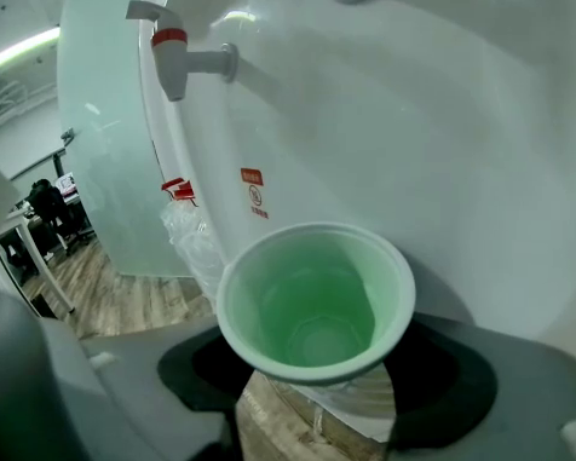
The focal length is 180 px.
Query: How much farther away does the spot at pixel (150, 251) sit than the pale green cup seen at (315, 305) in mm? Answer in a sentence.
Result: Along the optical axis, the spot at pixel (150, 251) is offset behind the pale green cup seen at (315, 305) by 892 mm.
Query: How much farther away does the spot at pixel (194, 257) sit than the spot at pixel (401, 137) in mm? Answer in a sentence.
Result: Along the optical axis, the spot at pixel (194, 257) is offset behind the spot at pixel (401, 137) by 374 mm.
Query: How much farther away does the spot at pixel (219, 207) sit than the spot at pixel (337, 282) in mm? Answer in a sentence.
Result: Along the optical axis, the spot at pixel (219, 207) is offset behind the spot at pixel (337, 282) by 97 mm.
